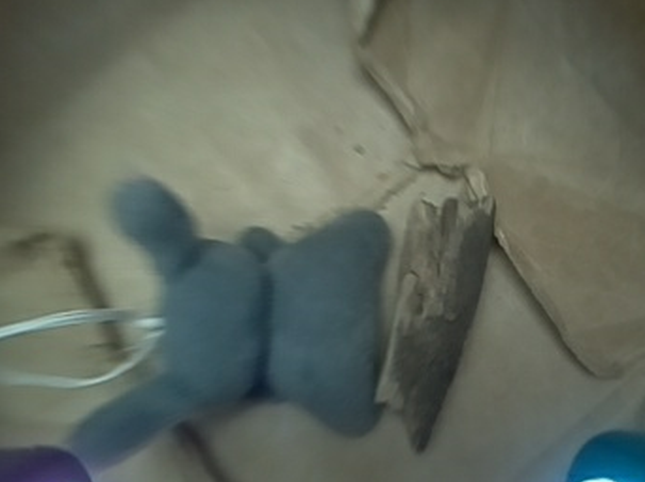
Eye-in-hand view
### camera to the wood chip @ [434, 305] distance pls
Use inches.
6.5 inches

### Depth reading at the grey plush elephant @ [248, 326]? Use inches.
5.6 inches

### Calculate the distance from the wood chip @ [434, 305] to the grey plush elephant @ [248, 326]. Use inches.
2.0 inches

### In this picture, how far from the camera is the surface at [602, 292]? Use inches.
6.9 inches

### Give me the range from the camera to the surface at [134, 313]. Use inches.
6.6 inches

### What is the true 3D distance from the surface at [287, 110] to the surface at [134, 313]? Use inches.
2.8 inches

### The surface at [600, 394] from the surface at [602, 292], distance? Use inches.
1.1 inches

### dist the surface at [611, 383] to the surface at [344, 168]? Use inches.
3.8 inches

